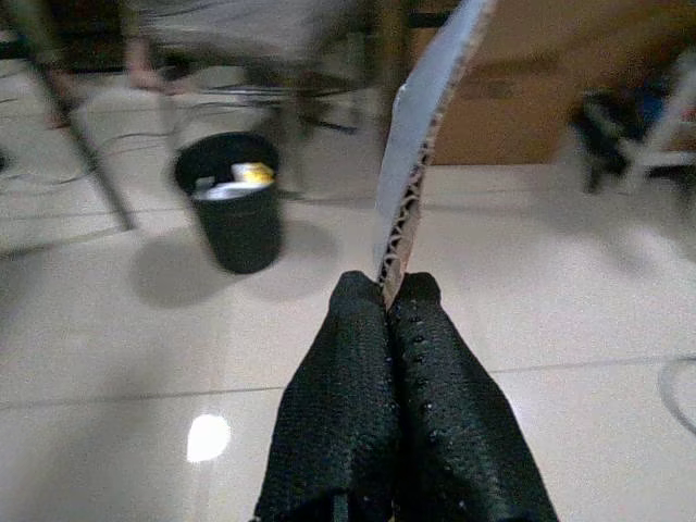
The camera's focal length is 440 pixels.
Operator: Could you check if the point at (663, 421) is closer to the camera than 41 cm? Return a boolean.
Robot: False
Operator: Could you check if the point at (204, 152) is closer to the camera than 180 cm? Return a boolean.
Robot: True
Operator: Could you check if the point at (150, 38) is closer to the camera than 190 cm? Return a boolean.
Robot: True
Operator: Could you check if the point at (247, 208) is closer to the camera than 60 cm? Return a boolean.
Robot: False
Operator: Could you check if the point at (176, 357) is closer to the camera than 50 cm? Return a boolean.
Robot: False
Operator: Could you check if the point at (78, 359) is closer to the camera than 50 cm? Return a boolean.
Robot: False
